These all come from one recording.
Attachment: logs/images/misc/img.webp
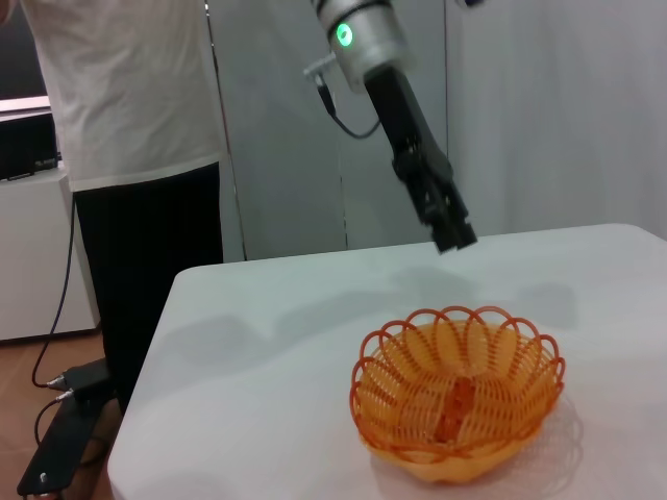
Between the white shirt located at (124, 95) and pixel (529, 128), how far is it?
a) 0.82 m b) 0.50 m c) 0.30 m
a

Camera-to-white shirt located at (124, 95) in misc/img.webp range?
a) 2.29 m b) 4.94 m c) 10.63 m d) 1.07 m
d

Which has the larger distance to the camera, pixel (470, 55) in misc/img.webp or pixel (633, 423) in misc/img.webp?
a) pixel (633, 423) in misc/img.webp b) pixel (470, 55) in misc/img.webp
b

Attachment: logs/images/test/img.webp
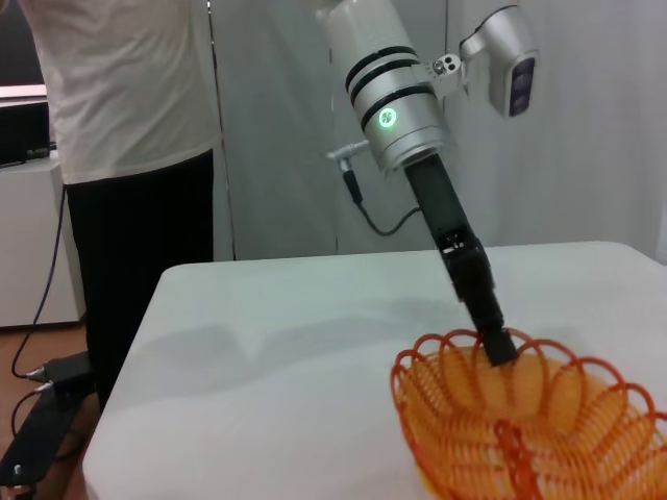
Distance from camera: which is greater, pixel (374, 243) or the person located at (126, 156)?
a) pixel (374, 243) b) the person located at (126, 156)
a

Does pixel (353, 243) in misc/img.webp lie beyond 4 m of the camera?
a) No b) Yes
a

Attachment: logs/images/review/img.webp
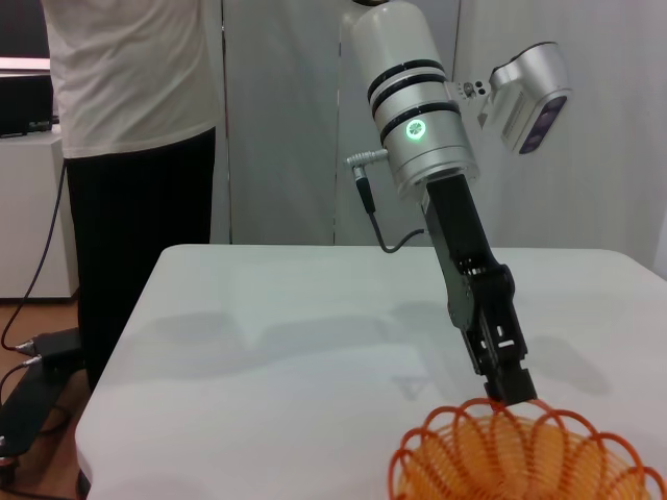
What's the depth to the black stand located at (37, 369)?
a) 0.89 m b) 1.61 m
b

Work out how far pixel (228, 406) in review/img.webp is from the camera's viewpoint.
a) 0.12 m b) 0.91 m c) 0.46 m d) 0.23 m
c

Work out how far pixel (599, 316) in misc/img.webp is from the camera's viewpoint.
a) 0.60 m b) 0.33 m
a

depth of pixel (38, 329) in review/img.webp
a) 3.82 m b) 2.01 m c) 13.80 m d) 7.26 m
b

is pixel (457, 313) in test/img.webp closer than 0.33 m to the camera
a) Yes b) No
b

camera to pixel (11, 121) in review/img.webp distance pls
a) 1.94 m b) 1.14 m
a

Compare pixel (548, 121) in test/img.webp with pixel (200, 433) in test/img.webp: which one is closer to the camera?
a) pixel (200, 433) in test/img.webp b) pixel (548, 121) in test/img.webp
a

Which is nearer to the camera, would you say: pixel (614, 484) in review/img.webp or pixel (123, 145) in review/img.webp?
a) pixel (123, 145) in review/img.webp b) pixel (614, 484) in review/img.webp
b

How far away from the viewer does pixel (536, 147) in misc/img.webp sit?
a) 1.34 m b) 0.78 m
a

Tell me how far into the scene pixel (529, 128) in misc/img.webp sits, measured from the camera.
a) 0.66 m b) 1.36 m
b

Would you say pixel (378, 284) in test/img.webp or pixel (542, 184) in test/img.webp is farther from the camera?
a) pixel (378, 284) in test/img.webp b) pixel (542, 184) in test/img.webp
b

